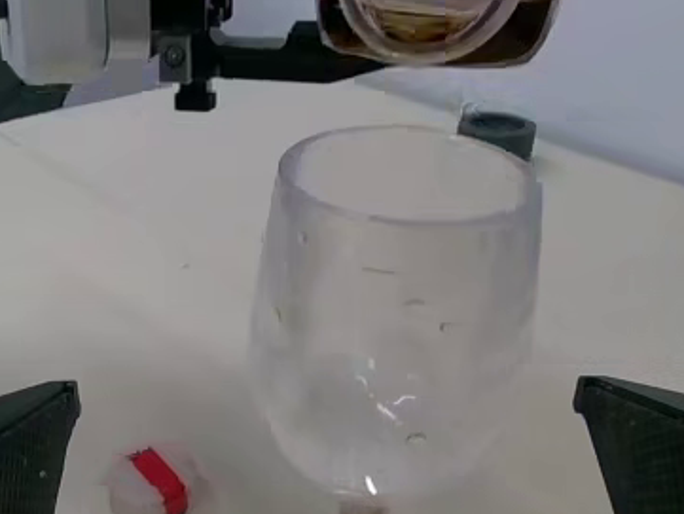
Looking at this photo, is the drink at (446, 19) farther from the camera than the spot at (679, 183)? Answer yes or no. No
In this image, is the spot at (311, 31) over 60 cm away from the camera? Answer yes or no. No
Let me know the depth of the spot at (656, 401). No need to be exact. Reply in plain English. Depth: 9 cm.
Which one is deeper in the image, the spot at (243, 490) or the spot at (379, 25)? Reply in plain English. It's the spot at (243, 490).
How far into the scene is the spot at (556, 141), counting from the camera? No need to be exact. Reply in plain English. Close to 74 cm.
